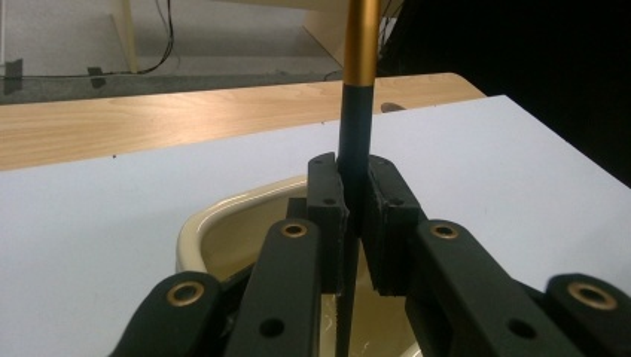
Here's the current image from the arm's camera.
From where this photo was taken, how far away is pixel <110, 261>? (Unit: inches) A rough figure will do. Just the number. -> 8
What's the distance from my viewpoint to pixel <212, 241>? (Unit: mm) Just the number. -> 116
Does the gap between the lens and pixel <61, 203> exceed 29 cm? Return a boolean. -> false
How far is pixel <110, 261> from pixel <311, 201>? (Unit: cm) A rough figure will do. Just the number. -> 18
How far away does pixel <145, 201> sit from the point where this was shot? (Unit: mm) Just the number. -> 230
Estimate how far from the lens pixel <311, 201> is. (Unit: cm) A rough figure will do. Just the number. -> 8
